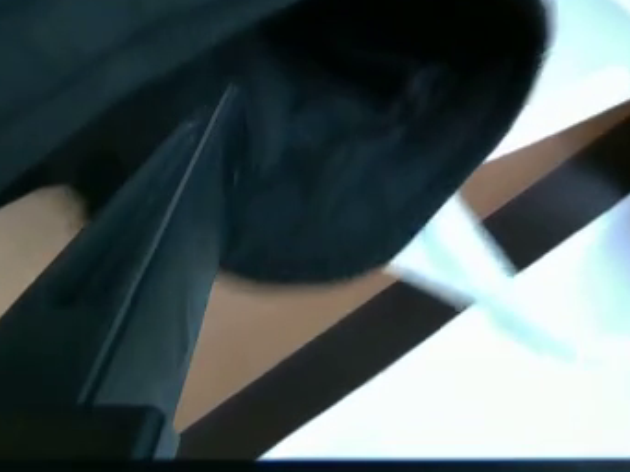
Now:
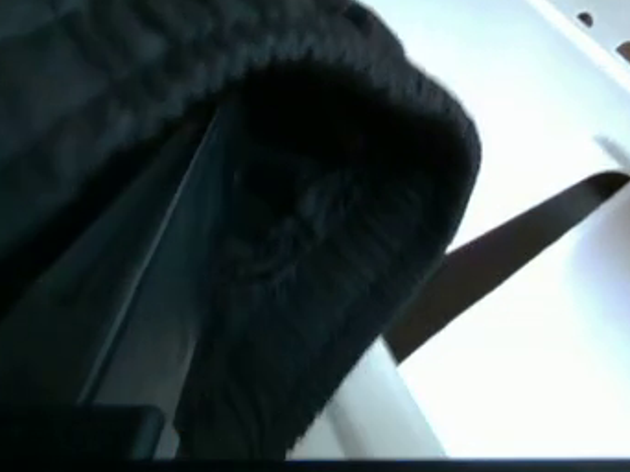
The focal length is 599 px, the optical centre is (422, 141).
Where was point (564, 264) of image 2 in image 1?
[592, 248]
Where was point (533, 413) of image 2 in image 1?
[558, 380]
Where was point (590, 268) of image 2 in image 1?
[616, 252]
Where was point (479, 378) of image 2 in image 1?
[508, 348]
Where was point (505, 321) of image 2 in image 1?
[535, 298]
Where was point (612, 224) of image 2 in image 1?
out of view
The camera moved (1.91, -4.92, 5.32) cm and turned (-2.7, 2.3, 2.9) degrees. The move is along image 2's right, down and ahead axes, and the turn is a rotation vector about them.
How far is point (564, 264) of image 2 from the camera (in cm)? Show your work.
Match in image 1: (592, 248)
Lens distortion: small
Corrected for the turn = (592, 248) rotated by (2.7, -2.3, -2.9) degrees = (570, 210)
Disparity in y = 210 - 264 = -54 px
Pixels from centre = 210 - 141 = 69 px
Depth = (focal length · move down - pixels from centre · move ahead) / disparity = (599 · (-4.92) - 69 · 5.32) / (-54) = (-2947.08 - 367.08) / (-54) = -3314.16 / (-54) = 61.4 cm
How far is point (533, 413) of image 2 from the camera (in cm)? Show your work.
Match in image 1: (558, 380)
Lens distortion: small
Corrected for the turn = (558, 380) rotated by (2.7, -2.3, -2.9) degrees = (542, 340)
Disparity in y = 340 - 413 = -73 px
Pixels from centre = 340 - 141 = 199 px
Depth = (focal length · move down - pixels from centre · move ahead) / disparity = (599 · (-4.92) - 199 · 5.32) / (-73) = (-2947.08 - 1058.68) / (-73) = -4005.76 / (-73) = 54.9 cm
